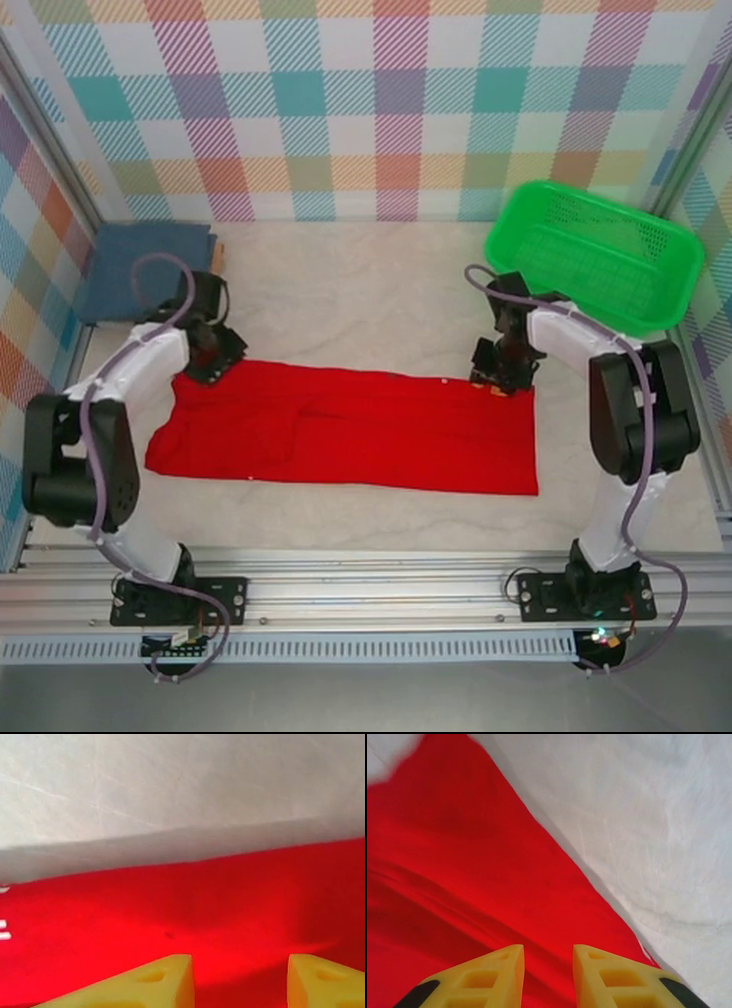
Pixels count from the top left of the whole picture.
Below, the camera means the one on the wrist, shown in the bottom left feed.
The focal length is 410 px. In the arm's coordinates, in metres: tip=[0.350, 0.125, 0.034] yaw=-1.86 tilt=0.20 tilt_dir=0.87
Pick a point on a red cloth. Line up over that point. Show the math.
Red cloth: at (341, 883)
Going straight down, the gripper lands at: (248, 939)
Offset right in the picture: about 0.022 m
Offset up in the picture: about 0.017 m
Picture right, in the arm's axes = (cos(yaw), sin(yaw)) = (cos(-1.86), sin(-1.86)) = (-0.285, -0.958)
Picture up, in the arm's axes = (-sin(yaw), cos(yaw)) = (0.958, -0.285)
Move = offset right * picture right + offset up * picture up = 0.022 * (-0.285, -0.958) + 0.017 * (0.958, -0.285) = (0.010, -0.026) m
Goal = tip + move = (0.350, 0.125) + (0.010, -0.026) = (0.360, 0.099) m
Length of the move = sqrt(0.010^2 + (-0.026)^2) = 0.028 m
Lined up before moving (within 0.02 m)? 0.028 >= 0.02, so no
